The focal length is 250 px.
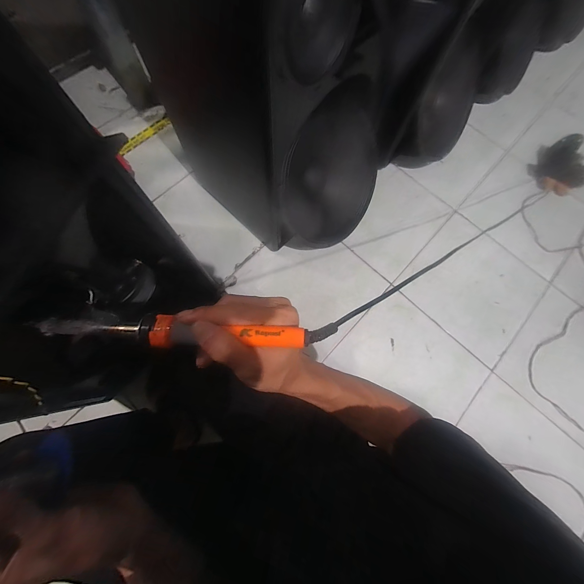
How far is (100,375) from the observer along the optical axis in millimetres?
629

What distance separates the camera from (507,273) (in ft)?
2.783

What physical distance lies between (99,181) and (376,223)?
2.613ft

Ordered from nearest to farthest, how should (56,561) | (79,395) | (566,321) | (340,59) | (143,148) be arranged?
(56,561) < (340,59) < (79,395) < (566,321) < (143,148)

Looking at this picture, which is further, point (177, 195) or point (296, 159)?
point (177, 195)

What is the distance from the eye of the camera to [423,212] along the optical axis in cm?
92.0

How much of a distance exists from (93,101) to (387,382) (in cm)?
140.2

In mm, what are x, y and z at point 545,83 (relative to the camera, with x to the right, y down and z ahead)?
(1088, -894, 1082)

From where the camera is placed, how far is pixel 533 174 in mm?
970

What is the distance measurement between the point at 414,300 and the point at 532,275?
41.8cm

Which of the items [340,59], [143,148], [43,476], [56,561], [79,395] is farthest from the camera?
[143,148]

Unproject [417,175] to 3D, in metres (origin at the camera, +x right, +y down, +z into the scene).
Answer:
(0.476, -0.444, 0.961)

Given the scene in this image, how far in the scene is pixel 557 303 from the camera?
2.753 ft

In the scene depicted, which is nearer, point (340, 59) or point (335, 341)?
point (340, 59)

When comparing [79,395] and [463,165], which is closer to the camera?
[79,395]

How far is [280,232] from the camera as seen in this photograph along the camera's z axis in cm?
78.2

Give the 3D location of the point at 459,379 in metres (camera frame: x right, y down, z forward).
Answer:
(0.501, 0.261, 0.755)

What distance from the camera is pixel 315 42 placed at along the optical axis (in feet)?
1.225

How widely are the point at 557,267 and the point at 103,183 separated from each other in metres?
1.324

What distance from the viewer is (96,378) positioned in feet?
2.037

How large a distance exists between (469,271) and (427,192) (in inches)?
13.21

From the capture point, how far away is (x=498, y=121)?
104.5 cm

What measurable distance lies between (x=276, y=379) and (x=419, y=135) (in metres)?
1.072
